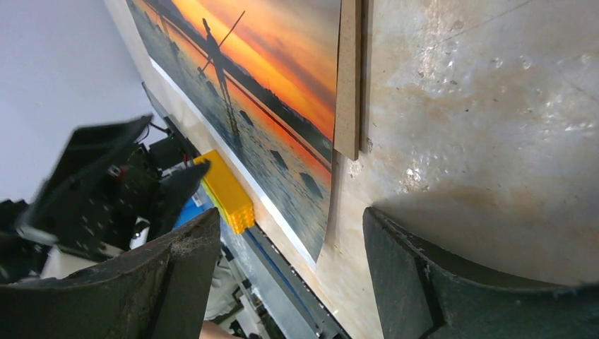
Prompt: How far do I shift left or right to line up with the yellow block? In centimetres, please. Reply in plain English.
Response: About 8.4 cm left.

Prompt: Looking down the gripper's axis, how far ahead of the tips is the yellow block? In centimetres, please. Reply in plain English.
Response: Close to 14.1 cm.

